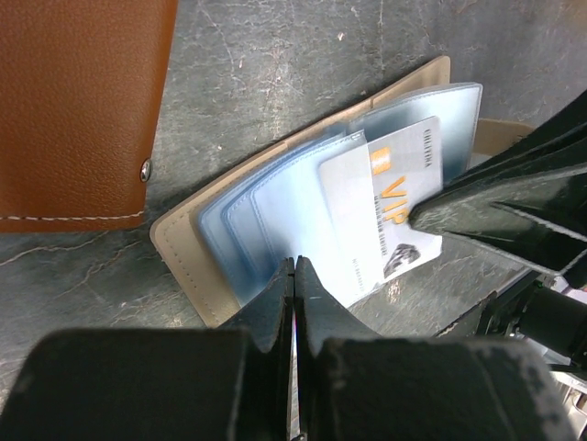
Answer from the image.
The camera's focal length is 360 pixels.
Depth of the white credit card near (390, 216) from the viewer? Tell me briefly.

The white credit card near (390, 216) appears at a camera distance of 16.7cm.

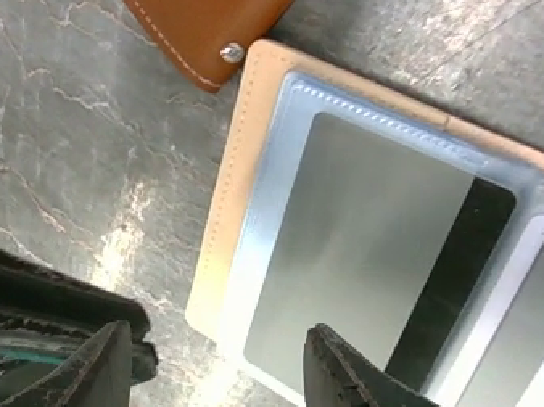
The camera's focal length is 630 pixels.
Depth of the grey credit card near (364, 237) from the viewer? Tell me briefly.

The grey credit card near (364, 237) appears at a camera distance of 17.2cm.

